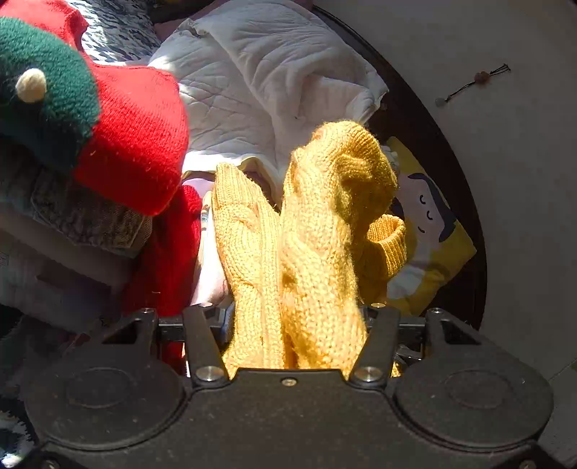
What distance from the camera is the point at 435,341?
70mm

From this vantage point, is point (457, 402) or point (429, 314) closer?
point (457, 402)

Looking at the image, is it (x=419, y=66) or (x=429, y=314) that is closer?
(x=429, y=314)

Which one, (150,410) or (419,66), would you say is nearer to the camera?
(150,410)

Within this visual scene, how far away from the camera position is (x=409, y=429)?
3.9 cm

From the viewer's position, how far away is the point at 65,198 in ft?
0.35

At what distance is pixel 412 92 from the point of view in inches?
28.06

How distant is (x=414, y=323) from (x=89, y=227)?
17.2cm

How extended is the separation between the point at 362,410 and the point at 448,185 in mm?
813

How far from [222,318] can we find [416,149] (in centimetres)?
77.0

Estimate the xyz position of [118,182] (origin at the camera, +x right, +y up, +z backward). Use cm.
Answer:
(-9.2, 2.7, -12.2)

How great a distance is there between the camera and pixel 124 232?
0.489 feet

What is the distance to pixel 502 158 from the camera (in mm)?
614

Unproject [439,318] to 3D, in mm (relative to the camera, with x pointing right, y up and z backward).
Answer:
(56, -32, -86)

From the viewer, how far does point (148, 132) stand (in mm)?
133

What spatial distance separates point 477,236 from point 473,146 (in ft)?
0.91

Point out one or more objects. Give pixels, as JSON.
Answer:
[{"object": "folded yellow cable-knit sweater", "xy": [307, 245]}, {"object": "yellow cartoon pillow", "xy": [433, 231]}, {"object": "white quilted blanket", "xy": [267, 79]}]

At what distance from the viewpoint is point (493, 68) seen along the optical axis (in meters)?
0.56
